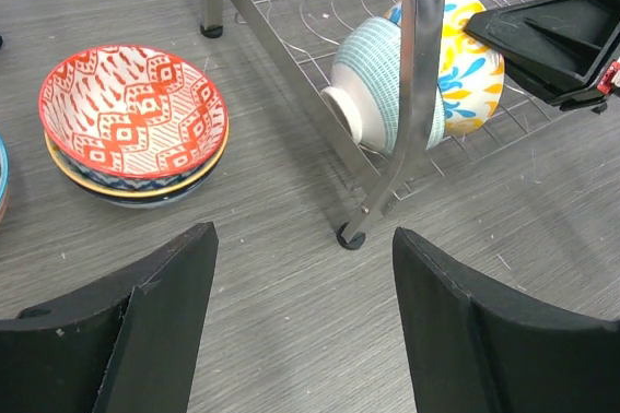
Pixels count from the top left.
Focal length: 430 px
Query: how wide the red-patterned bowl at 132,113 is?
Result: approx. 4.5 inches
